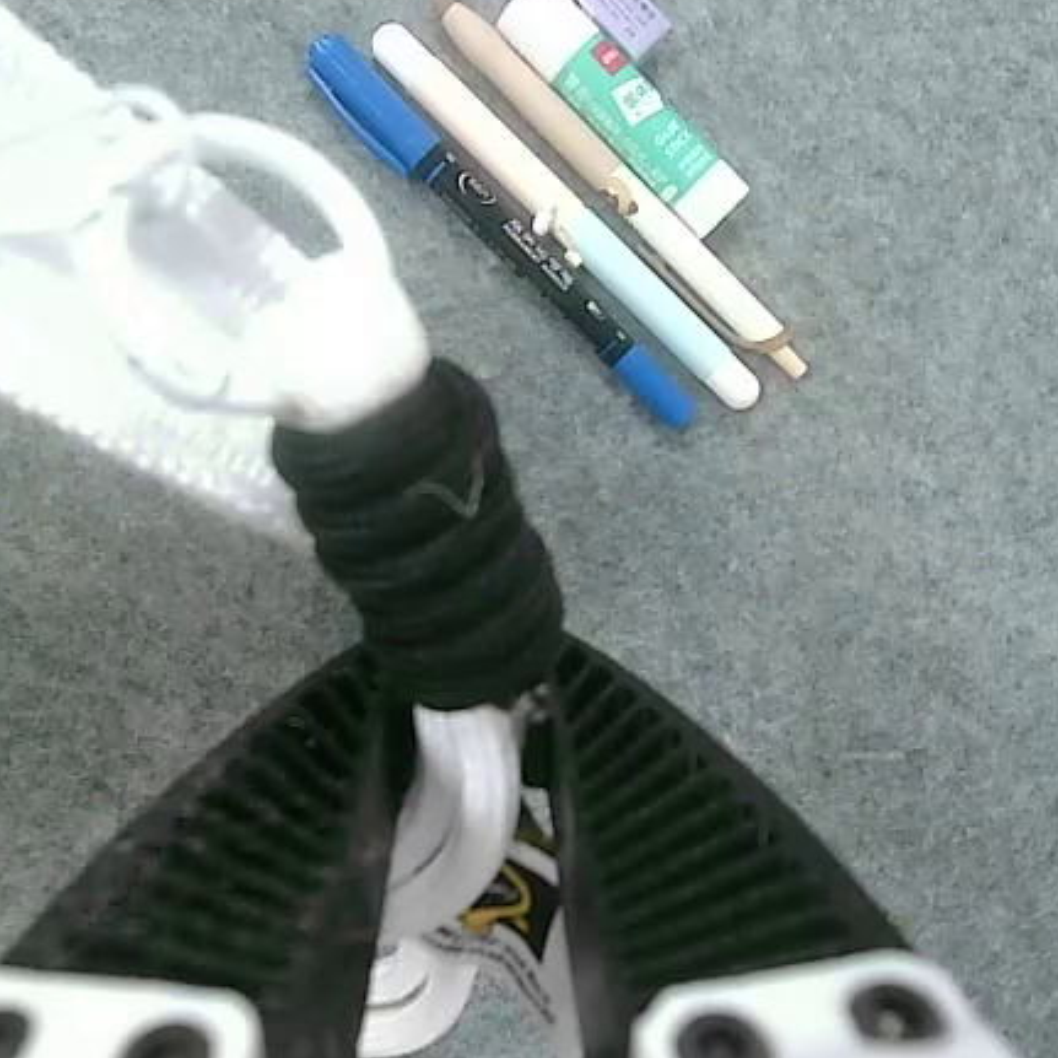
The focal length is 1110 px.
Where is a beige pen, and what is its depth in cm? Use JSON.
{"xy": [742, 315], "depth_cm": 31.2}
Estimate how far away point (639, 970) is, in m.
0.09
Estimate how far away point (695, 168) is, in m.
0.31
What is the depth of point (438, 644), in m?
0.11
